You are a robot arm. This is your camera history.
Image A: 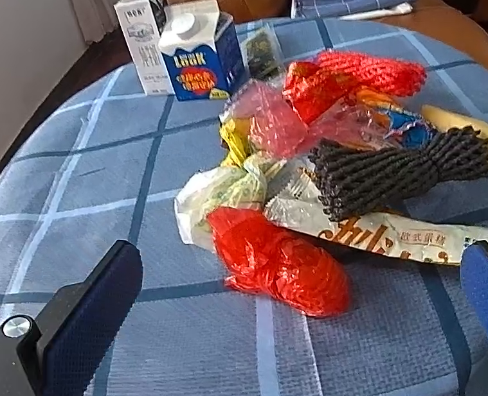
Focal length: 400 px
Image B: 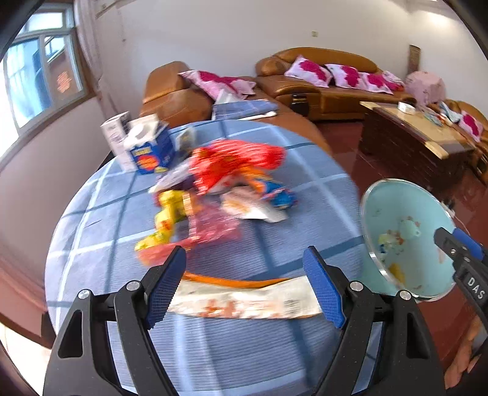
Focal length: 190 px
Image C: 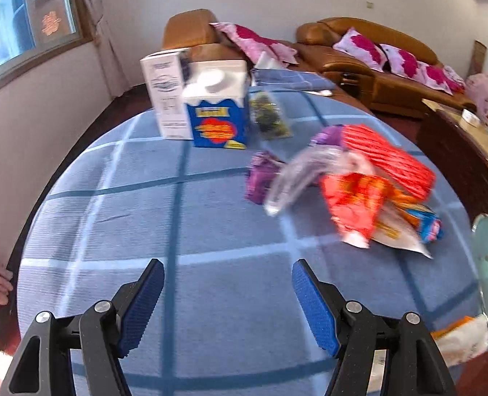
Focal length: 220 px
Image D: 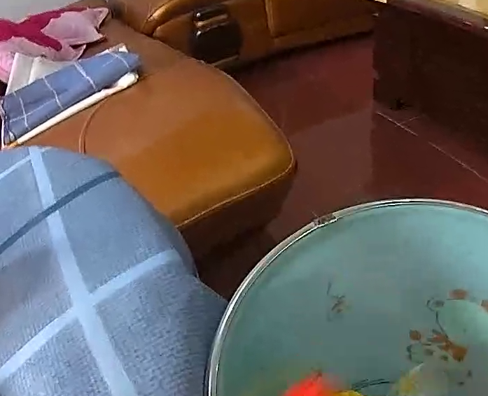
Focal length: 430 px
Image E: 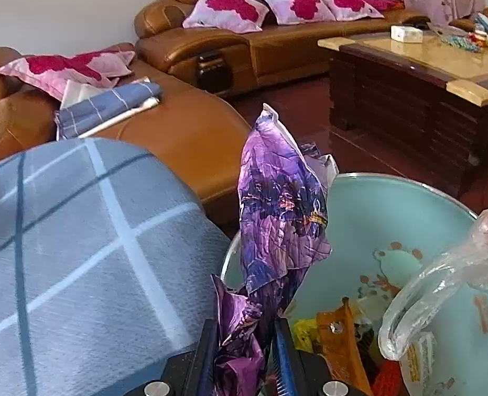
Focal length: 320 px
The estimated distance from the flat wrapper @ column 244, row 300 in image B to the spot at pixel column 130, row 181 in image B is 0.335 meters.
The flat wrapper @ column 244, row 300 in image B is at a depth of 0.143 meters.
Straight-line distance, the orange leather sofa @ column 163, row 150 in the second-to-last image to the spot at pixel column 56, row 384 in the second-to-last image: 0.654 meters.
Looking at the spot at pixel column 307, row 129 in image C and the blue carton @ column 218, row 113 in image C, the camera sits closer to the blue carton @ column 218, row 113 in image C.
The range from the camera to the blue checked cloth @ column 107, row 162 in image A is 0.415 meters.
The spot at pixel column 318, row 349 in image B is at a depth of 0.112 meters.
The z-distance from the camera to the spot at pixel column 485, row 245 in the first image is 0.096 meters.
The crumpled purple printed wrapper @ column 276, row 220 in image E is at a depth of 0.128 meters.
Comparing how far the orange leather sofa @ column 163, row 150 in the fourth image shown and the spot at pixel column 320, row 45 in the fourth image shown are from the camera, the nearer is the orange leather sofa @ column 163, row 150 in the fourth image shown.
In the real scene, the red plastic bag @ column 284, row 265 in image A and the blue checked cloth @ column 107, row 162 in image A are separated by 0.269 meters, point to point.
